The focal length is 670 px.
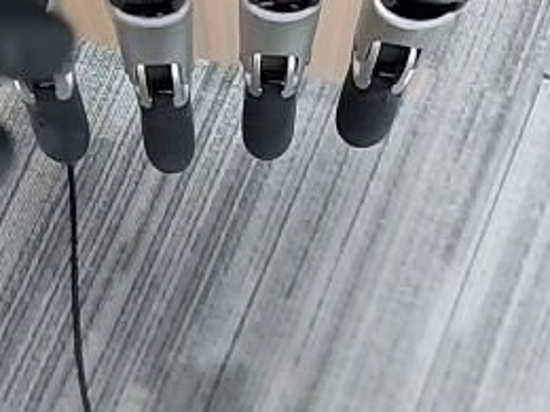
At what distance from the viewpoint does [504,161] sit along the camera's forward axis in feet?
2.12

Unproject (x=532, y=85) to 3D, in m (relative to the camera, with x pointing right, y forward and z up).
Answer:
(0.223, 0.672, 0.103)

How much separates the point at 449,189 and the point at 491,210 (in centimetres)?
3.9

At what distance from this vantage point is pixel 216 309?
58.8 cm

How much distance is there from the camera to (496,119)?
25.98 inches

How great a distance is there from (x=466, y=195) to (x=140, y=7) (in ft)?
1.77

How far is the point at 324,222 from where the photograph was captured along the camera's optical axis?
620 millimetres

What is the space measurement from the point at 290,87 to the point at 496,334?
1.559 feet

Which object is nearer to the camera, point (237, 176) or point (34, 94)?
point (34, 94)

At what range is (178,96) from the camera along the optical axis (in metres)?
0.17

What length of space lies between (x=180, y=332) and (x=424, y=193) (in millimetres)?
249

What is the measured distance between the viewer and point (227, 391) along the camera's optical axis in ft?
1.85

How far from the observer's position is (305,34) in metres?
0.15

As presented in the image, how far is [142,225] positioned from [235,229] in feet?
0.28

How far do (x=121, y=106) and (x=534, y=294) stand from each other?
405 mm

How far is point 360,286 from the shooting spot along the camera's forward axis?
0.60 m

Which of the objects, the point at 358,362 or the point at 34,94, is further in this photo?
the point at 358,362

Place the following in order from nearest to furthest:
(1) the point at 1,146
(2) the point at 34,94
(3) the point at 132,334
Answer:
1. (1) the point at 1,146
2. (2) the point at 34,94
3. (3) the point at 132,334

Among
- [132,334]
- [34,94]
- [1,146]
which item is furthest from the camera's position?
[132,334]

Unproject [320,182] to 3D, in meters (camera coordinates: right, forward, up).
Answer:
(0.039, 0.632, 0.020)

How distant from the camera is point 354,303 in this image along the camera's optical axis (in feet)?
1.96

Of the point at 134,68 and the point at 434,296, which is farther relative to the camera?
the point at 434,296

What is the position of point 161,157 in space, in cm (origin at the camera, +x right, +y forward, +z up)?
(-3.3, 19.8, 1.5)
